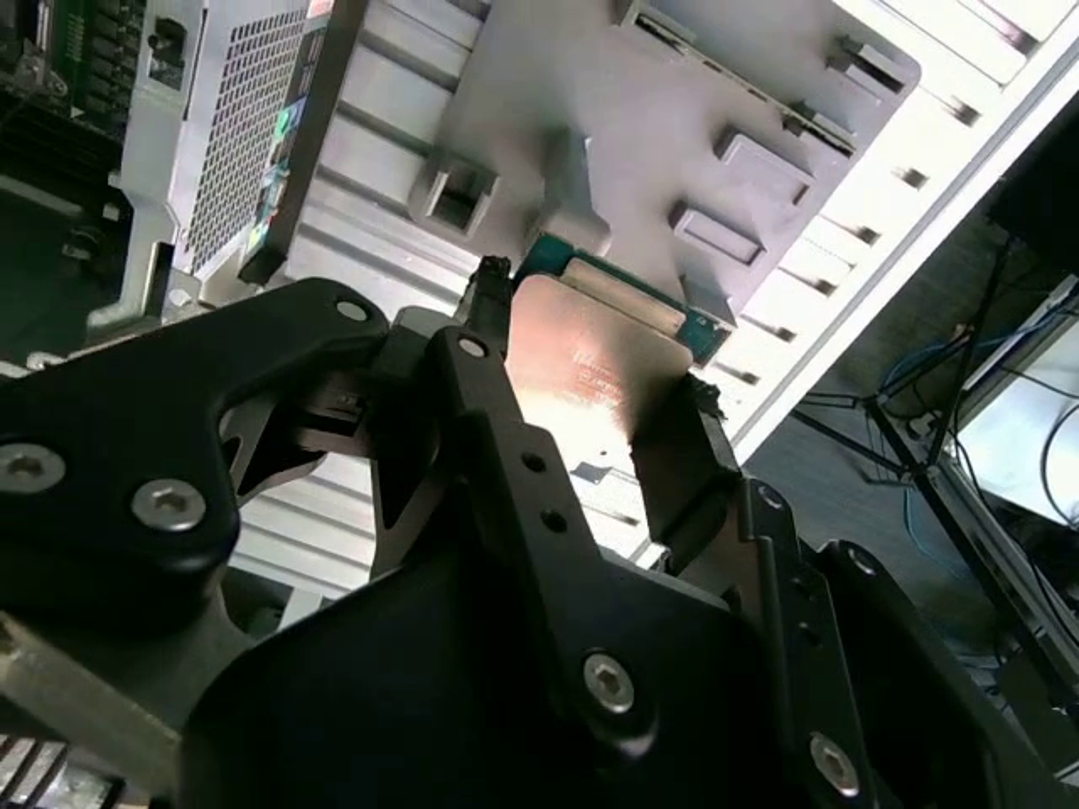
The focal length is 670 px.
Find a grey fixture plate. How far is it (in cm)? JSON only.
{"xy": [552, 66], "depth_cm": 35.5}
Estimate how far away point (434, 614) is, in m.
0.069
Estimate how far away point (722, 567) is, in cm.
10.5
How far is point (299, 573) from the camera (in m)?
0.604
